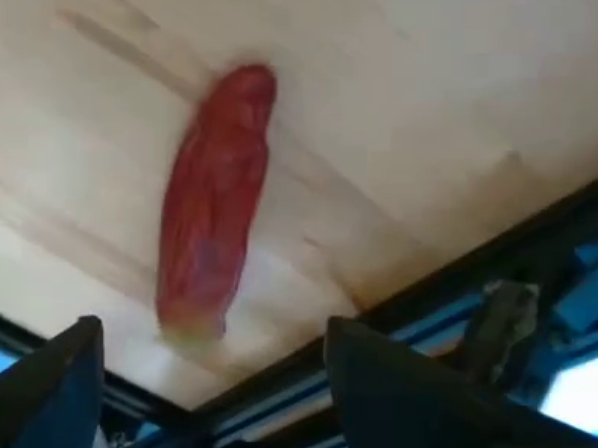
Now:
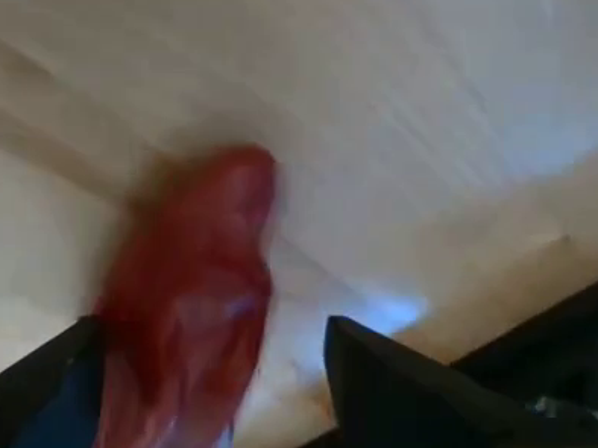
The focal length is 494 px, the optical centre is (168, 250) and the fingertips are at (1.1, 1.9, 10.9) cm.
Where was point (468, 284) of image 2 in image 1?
[440, 183]
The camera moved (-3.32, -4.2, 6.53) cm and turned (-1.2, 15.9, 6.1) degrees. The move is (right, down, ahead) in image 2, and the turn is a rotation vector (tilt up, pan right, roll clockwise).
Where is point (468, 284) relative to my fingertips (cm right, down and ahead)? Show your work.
In image 1: (440, 183)
Lens distortion: small
Without the rotation = (440, 183) rotated by (1.2, -15.9, -6.1) degrees = (274, 161)
Shift in x = 274 - 468 = -194 px
Pixels from centre = 274 - 168 = 106 px
Depth = (focal length × move right - pixels from centre × move ahead) / shift = (494 × (-3.32) - 106 × 6.53) / (-194) = (-1640.08 - 692.18) / (-194) = -2332.26 / (-194) = 12.0 cm
Right of the camera = (x - centre x) × depth / focal length = (468 - 168) × 12.0 / 494 = 7.3 cm
Down from the camera = (y - centre y) × depth / focal length = (284 - 250) × 12.0 / 494 = 0.8 cm
Offset = (right, down, depth) - fingertips = (7.3, 0.8, 12.0) - (1.1, 1.9, 10.9) = (6.2, -1.1, 1.1) cm
Between the fingers? no
